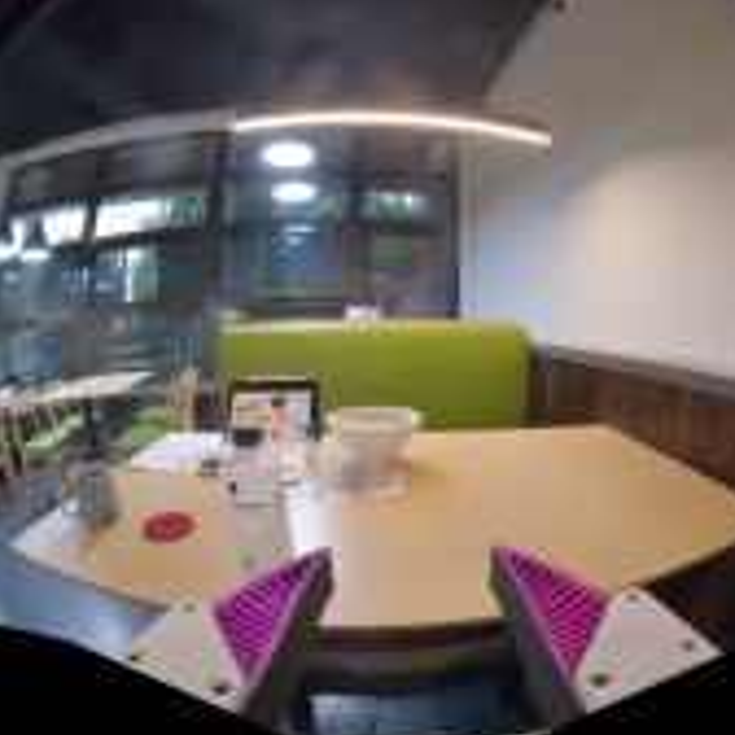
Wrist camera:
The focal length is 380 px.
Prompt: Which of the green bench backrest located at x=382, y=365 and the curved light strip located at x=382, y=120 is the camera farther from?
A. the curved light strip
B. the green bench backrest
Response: B. the green bench backrest

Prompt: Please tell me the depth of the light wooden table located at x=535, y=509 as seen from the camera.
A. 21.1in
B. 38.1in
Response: A. 21.1in

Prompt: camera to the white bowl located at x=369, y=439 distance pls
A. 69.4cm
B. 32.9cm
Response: A. 69.4cm

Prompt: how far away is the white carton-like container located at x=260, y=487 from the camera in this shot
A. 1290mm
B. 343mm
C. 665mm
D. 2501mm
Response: B. 343mm

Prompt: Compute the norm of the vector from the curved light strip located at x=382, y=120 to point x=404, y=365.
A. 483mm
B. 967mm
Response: B. 967mm

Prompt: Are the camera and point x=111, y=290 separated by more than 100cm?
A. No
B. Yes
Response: B. Yes

